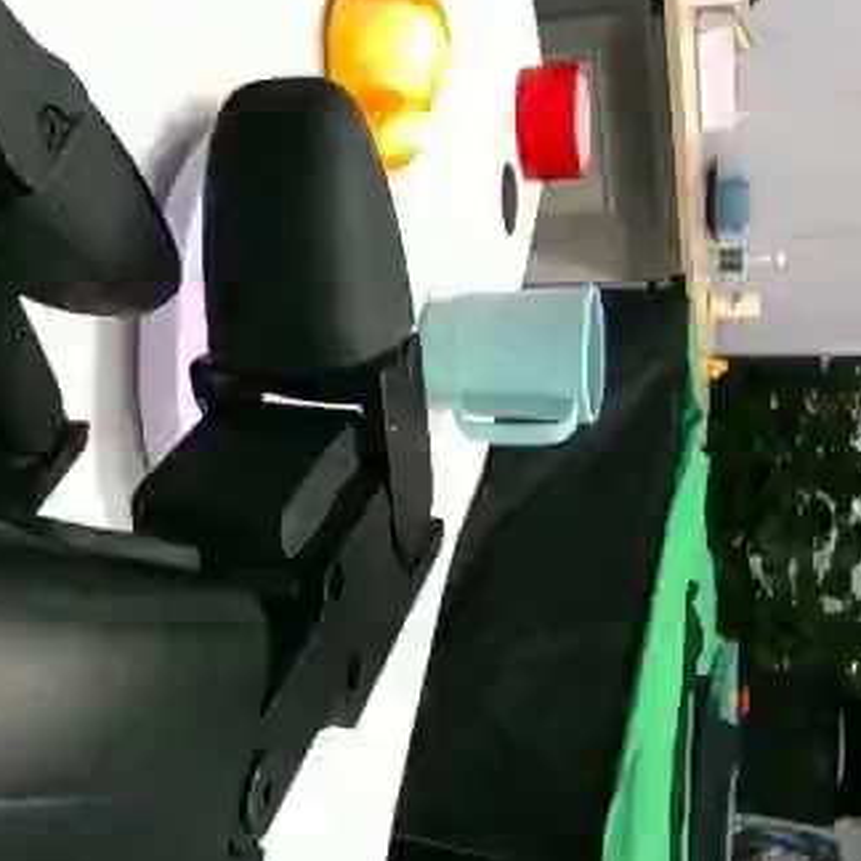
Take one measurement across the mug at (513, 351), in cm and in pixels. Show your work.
Real size ≈ 8.8 cm
Endpoints: (510, 292), (519, 443)
Size in pixels = √((519 − 510)² + (443 − 292)²) = 151 px
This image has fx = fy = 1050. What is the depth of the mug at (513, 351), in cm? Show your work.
Distance = focal length × real size ÷ size in pixels = 1050 × 8.8 ÷ 151 = 61.2 cm
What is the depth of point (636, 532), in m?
1.011
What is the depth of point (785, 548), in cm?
384.8
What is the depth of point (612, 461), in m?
1.079
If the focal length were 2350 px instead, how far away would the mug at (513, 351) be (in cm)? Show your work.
Distance = focal length × real size ÷ size in pixels = 2350 × 8.8 ÷ 151 = 137.0 cm
